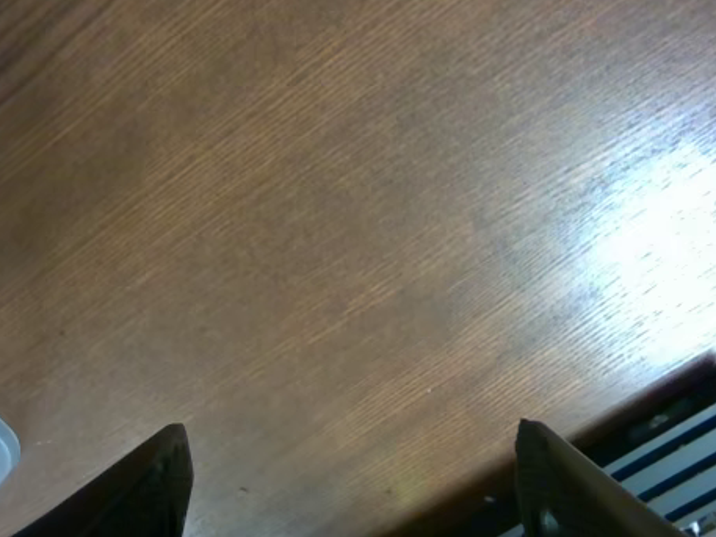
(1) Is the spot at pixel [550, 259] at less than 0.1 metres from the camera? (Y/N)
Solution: N
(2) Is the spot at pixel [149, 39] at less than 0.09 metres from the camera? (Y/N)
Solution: N
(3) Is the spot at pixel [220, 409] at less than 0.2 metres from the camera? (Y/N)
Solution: N
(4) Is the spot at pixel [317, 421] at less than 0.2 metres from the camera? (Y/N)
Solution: N
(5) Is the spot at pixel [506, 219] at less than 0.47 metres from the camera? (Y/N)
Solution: Y
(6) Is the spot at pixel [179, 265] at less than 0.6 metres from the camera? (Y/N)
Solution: Y
